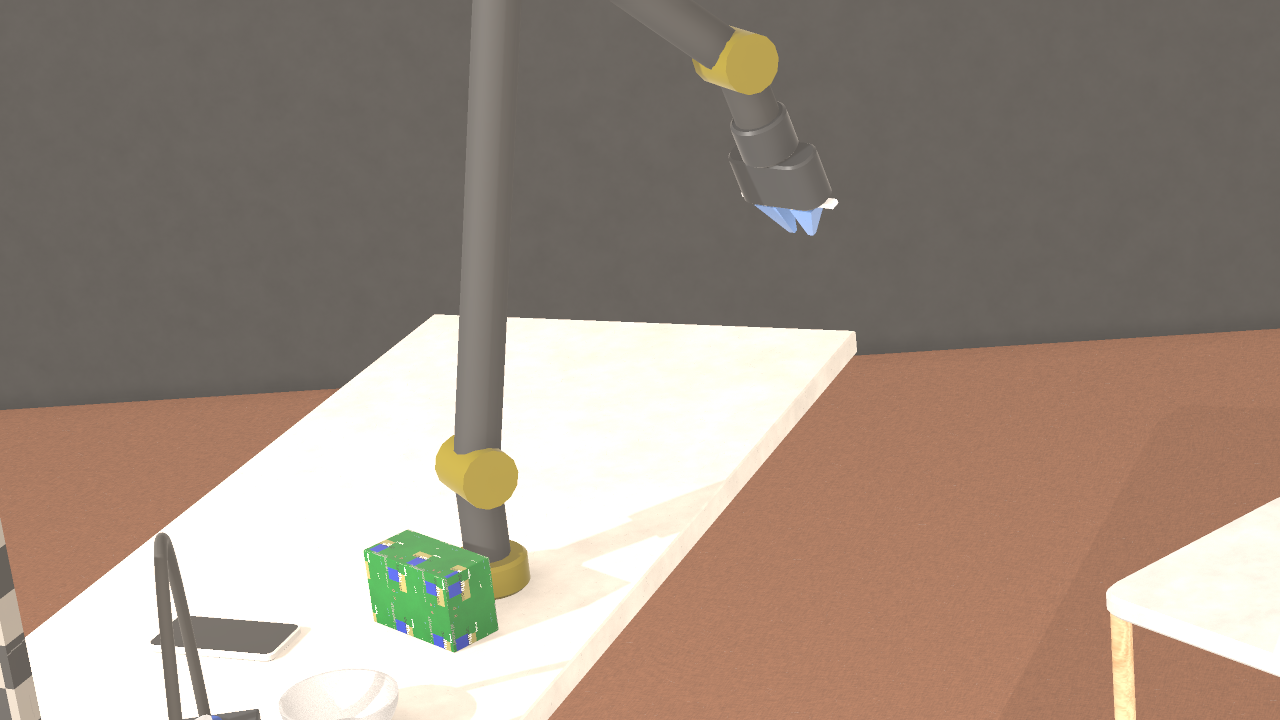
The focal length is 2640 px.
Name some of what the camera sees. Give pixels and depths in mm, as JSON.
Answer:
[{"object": "box", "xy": [431, 590], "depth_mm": 2529}]

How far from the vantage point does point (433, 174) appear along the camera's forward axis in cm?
561.0

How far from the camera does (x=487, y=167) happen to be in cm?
252.2

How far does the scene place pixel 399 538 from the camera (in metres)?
2.608

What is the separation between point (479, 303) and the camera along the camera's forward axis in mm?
2558

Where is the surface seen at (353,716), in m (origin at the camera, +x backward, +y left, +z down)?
(-2.423, 0.263, 0.327)

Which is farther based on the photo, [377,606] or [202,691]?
[377,606]

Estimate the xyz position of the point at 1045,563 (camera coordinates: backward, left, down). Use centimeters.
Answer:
(-462.1, -71.0, 35.6)

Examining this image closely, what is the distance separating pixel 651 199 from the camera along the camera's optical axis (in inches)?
219.94

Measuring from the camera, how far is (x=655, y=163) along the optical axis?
5.557 metres

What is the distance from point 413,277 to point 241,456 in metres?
0.550

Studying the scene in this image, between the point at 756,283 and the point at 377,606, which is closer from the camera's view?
the point at 377,606

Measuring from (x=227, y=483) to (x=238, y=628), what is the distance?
40.8cm

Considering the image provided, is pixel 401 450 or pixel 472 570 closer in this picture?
pixel 472 570

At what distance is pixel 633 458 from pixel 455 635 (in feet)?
1.551

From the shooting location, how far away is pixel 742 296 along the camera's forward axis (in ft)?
18.524

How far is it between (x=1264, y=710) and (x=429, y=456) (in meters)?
1.649

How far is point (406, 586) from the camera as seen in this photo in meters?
2.557
